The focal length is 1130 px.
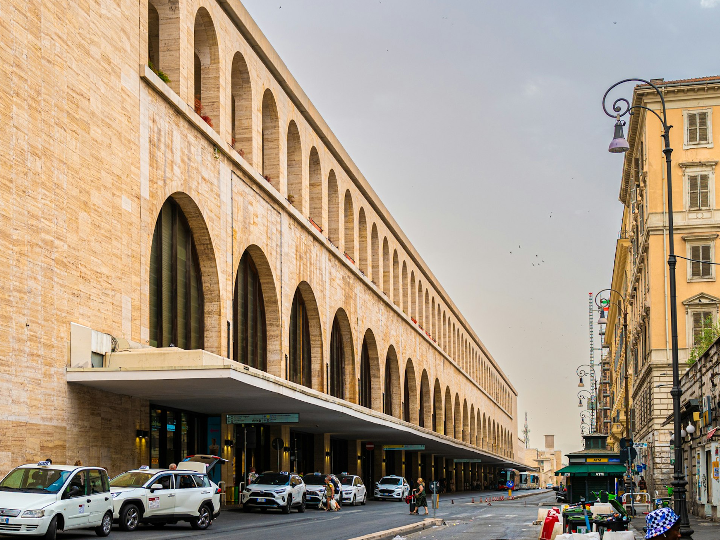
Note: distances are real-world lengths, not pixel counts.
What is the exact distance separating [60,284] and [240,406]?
1358cm

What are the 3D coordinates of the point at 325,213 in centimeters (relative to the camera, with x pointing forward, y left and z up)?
(6977, 214, 346)

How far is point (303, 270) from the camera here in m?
62.0

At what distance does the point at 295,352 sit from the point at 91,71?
2921cm

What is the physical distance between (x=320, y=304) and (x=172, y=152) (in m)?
23.6

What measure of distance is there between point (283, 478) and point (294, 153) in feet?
79.4

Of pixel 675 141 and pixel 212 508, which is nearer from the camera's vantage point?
pixel 212 508

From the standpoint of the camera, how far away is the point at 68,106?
35.4 meters

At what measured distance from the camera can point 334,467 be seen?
78851 millimetres

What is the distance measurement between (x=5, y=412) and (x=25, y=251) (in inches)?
186

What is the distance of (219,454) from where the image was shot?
4968cm

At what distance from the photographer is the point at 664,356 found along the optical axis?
6165 cm

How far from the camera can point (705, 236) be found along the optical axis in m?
58.7

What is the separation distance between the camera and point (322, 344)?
216 feet

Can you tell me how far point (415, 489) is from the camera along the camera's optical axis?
2187 inches

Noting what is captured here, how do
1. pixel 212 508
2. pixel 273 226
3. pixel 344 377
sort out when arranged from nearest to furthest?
1. pixel 212 508
2. pixel 273 226
3. pixel 344 377

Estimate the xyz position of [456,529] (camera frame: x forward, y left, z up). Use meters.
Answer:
(33.98, -2.87, -7.75)

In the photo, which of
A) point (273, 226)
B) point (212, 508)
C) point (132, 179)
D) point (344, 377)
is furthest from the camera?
point (344, 377)

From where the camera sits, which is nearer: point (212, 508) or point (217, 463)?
point (212, 508)

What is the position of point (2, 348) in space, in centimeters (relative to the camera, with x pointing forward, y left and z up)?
(3112, 998, -220)

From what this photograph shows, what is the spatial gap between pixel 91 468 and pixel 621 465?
18.7m

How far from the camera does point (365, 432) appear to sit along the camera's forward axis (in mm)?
72286

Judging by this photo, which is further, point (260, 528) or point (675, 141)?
point (675, 141)
